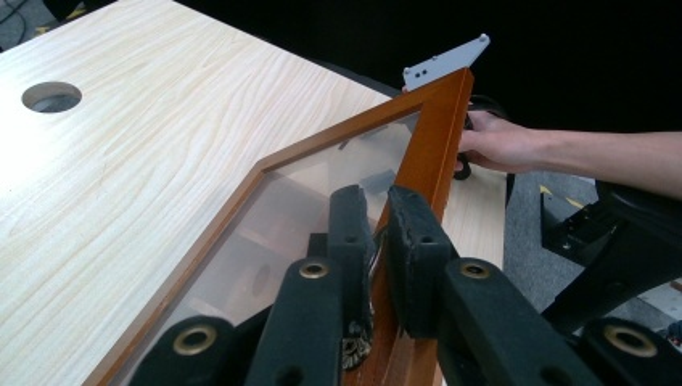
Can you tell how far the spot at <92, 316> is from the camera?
Somewhere near 25.9 centimetres.

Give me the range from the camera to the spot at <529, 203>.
Looks like 155.3 centimetres.

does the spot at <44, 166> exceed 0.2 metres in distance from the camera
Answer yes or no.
yes

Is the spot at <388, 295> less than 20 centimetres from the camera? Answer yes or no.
yes

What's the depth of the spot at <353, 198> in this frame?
About 10.2 centimetres.

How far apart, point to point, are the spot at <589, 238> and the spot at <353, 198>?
I get 167.9 centimetres.

